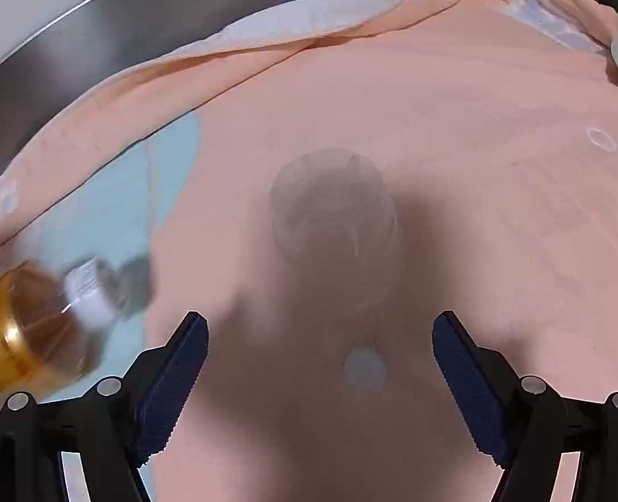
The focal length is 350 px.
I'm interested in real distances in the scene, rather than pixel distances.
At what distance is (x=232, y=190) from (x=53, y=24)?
9.06 inches

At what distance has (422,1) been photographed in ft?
0.864

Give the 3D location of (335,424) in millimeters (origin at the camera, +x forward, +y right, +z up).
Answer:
(130, 11, -71)

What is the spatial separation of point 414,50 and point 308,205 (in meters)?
0.179

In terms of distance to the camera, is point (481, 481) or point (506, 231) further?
point (506, 231)

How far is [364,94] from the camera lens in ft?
0.743

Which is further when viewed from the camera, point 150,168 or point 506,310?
point 150,168

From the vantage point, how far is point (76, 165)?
23.4 centimetres

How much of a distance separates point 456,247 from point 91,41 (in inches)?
12.68

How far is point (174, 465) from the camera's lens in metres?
0.128

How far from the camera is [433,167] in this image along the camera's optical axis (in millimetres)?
186

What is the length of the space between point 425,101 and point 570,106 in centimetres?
12.1

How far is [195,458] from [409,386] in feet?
0.320

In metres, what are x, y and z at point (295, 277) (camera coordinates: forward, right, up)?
(0.167, -0.006, -0.013)

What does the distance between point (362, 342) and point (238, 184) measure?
0.119 m

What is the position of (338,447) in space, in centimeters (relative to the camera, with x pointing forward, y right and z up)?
(12.5, 1.1, -8.0)

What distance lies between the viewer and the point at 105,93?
0.237 metres

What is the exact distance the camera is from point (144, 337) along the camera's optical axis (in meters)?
0.163

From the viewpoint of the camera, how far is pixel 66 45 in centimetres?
20.7

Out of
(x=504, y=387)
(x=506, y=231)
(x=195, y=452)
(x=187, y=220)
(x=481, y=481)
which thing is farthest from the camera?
(x=187, y=220)

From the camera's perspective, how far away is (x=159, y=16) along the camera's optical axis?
0.767 feet

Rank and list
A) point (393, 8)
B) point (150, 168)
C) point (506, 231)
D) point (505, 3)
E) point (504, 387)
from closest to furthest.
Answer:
point (504, 387)
point (506, 231)
point (150, 168)
point (393, 8)
point (505, 3)

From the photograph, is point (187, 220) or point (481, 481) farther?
point (187, 220)
